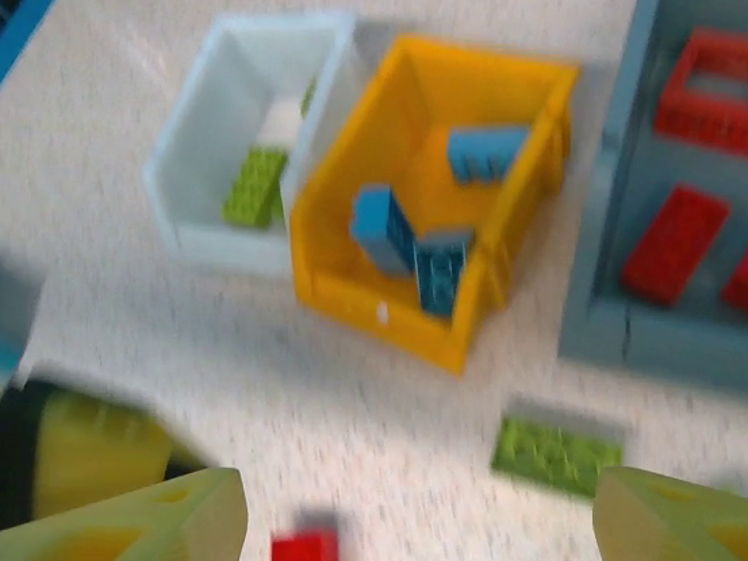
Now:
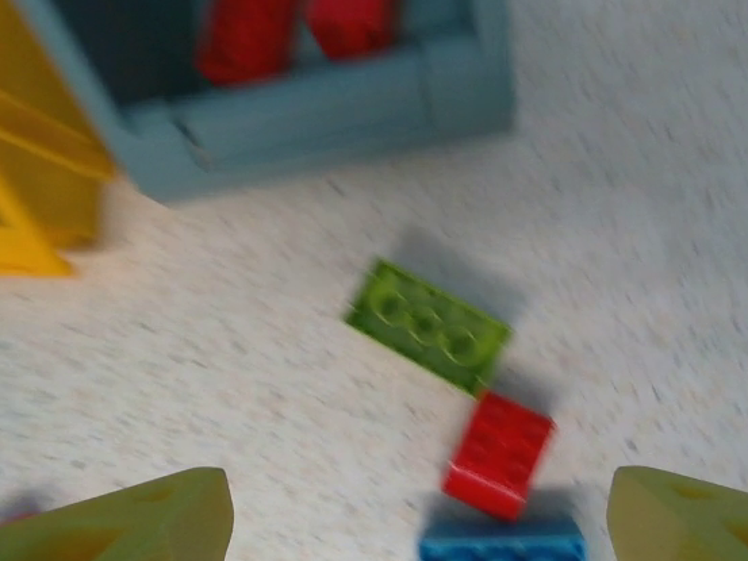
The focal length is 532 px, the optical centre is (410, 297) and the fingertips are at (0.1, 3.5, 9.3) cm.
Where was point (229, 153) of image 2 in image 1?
[643, 352]
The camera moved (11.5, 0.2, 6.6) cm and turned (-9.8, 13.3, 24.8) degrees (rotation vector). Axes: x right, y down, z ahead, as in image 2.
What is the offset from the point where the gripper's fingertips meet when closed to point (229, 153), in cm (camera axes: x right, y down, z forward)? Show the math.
In image 1: (643, 352)
Lens distortion: small
With the camera's turn undone = (643, 352) rotated by (9.8, -13.3, -24.8) degrees = (495, 191)
Parallax in x = 495 - 229 = 266 px
Pixels from centre = 495 - 410 = 85 px
Depth = (focal length * move right - pixels from centre * move ahead) / parallax = (532 * 11.5 - 85 * 6.6) / 266 = (6118 - 561) / 266 = 5557 / 266 = 20.9 cm
Right of the camera = (x - centre x) * depth / focal length = (229 - 410) * 20.9 / 532 = -7.1 cm
Down from the camera = (y - centre y) * depth / focal length = (153 - 297) * 20.9 / 532 = -5.7 cm
Offset = (right, down, depth) - fingertips = (-7.1, -5.7, 20.9) - (0.1, 3.5, 9.3) = (-7.2, -9.2, 11.6) cm
Would the fingertips close on that exact spot? no
